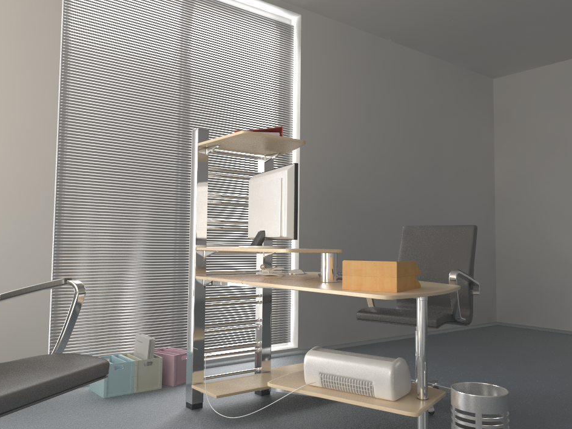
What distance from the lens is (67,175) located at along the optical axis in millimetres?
3483

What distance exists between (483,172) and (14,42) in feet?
16.8

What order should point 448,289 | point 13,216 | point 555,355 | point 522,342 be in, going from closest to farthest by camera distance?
point 448,289, point 13,216, point 555,355, point 522,342

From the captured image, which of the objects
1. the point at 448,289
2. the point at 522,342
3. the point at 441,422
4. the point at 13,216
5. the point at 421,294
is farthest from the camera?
the point at 522,342

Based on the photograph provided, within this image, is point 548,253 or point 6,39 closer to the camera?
point 6,39

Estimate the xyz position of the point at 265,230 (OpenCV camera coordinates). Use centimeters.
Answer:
(-10, 8, 278)

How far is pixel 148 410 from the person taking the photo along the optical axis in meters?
2.93

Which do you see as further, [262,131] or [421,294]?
[262,131]

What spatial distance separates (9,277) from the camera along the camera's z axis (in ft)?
10.5

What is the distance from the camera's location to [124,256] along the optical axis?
3.70m

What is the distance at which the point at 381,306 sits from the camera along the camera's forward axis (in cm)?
521

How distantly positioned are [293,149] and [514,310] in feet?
14.4

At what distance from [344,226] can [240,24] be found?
77.5 inches

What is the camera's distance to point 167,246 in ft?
12.8

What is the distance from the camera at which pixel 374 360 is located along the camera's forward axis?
7.36 feet

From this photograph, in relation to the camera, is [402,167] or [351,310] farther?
[402,167]

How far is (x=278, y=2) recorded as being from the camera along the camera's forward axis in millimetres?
4549

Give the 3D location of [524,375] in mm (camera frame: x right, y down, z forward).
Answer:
(1699, 1150, 3851)

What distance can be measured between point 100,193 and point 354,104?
2.56 m

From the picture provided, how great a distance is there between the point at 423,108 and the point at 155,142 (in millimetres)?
3112

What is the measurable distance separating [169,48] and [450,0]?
2.40 metres

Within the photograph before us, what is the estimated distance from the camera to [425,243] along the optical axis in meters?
3.46

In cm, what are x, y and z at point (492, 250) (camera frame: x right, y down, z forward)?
(248, 43, 648)
